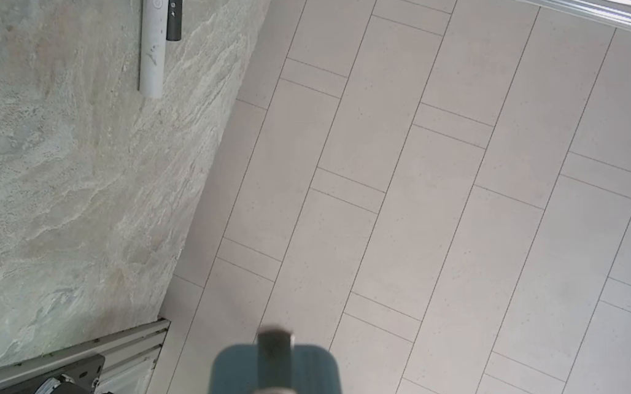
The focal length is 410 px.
Please report the distance between the lens and pixel 296,161. Tell me briefly.
Answer: Somewhere near 0.735 m.
How much distance separates the camera from pixel 7,9? Tell me briefly.
Answer: 0.269 m.
Checking: how far is pixel 128,146 from my camera right now? Answer in a sentence.
Answer: It's roughly 0.447 m from the lens.
I'm wondering how far pixel 100,308 is from pixel 552,256. Tell me briefly.
Answer: approx 0.683 m
Distance between pixel 311,227 and pixel 7,9 please
Tell me briefly.
Answer: Straight line: 0.524 m.
What's the camera depth reading for pixel 311,227? Tell me briefly.
Answer: Around 0.722 m.
